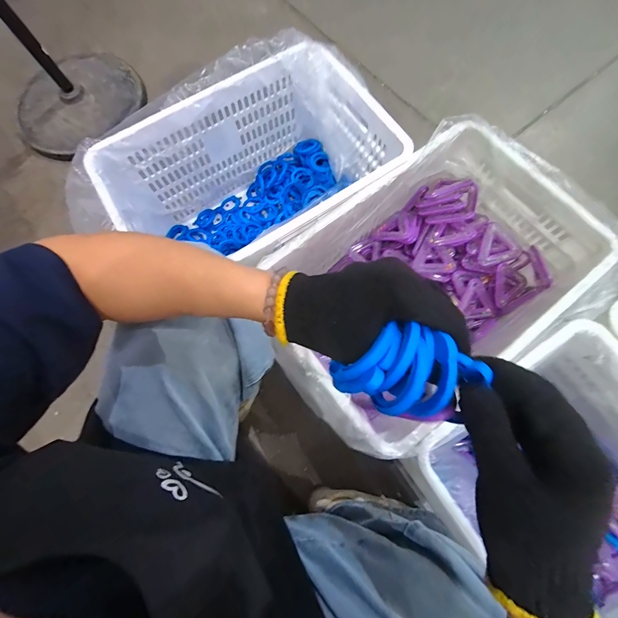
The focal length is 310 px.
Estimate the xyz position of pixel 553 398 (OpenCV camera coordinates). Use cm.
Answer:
(14.1, 5.2, 17.9)

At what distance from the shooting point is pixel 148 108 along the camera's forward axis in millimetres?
594

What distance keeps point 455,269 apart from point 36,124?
4.359 feet

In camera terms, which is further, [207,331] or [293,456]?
[293,456]

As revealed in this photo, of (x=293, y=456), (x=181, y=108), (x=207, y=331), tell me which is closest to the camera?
(x=207, y=331)

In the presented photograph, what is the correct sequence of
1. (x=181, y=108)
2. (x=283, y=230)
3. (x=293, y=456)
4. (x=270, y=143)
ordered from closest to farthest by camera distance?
1. (x=283, y=230)
2. (x=181, y=108)
3. (x=293, y=456)
4. (x=270, y=143)

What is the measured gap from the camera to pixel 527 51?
129.8 cm

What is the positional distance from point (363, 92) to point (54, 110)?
0.972m

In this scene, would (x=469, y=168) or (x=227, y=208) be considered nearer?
(x=469, y=168)

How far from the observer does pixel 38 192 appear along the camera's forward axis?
971 mm

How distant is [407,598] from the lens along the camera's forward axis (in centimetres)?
30.3

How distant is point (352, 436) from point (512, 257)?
1.766ft

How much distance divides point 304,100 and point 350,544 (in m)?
0.810

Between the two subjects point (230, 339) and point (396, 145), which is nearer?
point (230, 339)

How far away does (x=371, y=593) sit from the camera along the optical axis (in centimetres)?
32.2

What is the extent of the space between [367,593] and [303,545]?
0.108 meters

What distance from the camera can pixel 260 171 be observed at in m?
0.873

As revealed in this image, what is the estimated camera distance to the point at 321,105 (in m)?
0.679

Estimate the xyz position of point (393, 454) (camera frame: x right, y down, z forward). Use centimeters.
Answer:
(11.7, 20.3, 43.1)

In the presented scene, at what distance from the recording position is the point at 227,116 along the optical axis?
0.693m

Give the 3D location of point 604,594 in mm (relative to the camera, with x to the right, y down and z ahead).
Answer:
(530, 513, 556)

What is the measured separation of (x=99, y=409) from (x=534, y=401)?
0.441 metres

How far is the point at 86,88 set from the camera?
96.0cm
